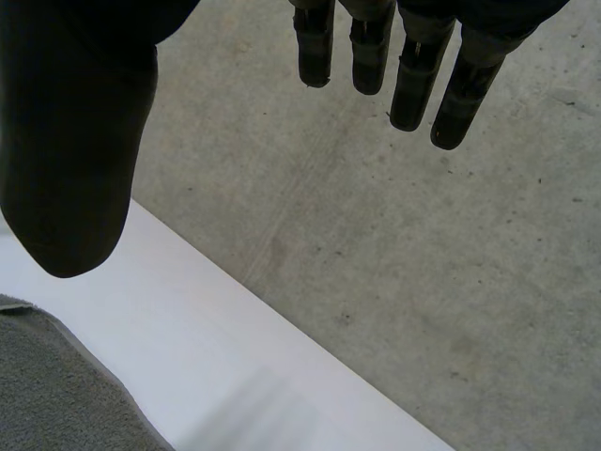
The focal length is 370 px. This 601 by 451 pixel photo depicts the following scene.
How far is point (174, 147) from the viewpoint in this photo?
805 millimetres

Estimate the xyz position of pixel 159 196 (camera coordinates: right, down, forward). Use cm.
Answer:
(-30.7, -5.7, 82.2)

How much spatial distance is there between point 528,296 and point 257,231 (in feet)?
1.581

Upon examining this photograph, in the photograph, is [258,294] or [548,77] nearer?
[548,77]

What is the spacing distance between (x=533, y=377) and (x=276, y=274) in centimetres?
46.3

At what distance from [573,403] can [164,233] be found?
2.555 ft

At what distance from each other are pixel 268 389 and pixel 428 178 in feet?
1.390

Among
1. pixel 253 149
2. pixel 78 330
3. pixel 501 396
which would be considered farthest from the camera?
pixel 253 149

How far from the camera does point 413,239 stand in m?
0.637

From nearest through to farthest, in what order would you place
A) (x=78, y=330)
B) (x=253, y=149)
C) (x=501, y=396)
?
(x=78, y=330)
(x=501, y=396)
(x=253, y=149)

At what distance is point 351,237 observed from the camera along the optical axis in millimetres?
675

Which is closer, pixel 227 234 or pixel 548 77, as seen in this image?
pixel 548 77

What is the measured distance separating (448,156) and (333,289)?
307 millimetres

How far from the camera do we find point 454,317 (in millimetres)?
617

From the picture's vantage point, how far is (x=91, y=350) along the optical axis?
459mm

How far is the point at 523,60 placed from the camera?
22.54 inches

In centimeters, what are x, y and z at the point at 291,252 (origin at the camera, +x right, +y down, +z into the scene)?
(-1.1, 5.8, 71.6)

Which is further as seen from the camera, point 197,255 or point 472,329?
point 197,255

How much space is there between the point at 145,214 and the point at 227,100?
0.308 m

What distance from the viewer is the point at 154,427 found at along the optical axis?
0.406 meters

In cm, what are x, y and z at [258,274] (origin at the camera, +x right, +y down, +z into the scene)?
(-7.7, 10.5, 74.2)

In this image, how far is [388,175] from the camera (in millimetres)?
649

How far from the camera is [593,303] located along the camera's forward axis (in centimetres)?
55.1
